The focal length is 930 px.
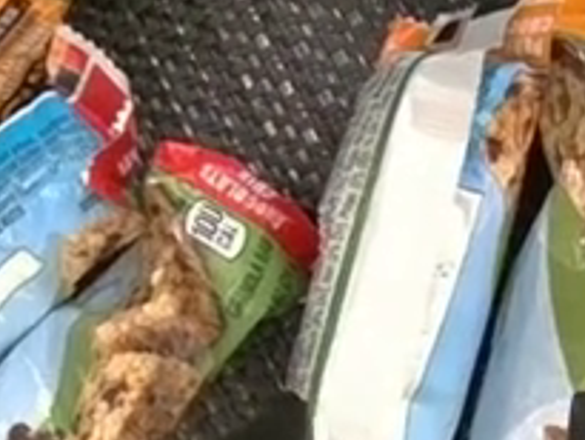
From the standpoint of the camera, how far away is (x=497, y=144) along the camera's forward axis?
149 millimetres

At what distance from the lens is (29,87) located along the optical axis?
7.25 inches

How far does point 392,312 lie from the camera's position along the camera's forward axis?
0.147m

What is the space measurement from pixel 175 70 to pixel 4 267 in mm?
50

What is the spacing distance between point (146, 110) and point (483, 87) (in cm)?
7.0

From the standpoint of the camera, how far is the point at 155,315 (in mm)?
159

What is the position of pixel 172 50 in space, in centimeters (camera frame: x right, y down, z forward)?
(-2.3, -3.3, 18.6)

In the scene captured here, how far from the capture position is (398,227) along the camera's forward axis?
0.149m

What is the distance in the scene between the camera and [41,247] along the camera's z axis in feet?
0.551

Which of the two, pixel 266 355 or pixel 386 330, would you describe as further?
pixel 266 355

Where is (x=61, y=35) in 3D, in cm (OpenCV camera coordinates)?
(-4.1, -3.3, 17.3)

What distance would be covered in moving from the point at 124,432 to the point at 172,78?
0.069 meters

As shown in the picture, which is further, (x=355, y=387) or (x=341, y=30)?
(x=341, y=30)

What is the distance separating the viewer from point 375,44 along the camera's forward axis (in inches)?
6.97

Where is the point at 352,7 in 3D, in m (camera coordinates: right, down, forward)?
(0.012, -0.040, 0.179)

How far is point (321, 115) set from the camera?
178mm

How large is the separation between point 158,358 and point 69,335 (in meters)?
0.019

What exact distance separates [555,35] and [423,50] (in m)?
0.022

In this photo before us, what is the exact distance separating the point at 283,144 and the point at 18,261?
53mm

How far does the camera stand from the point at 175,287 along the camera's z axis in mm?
158
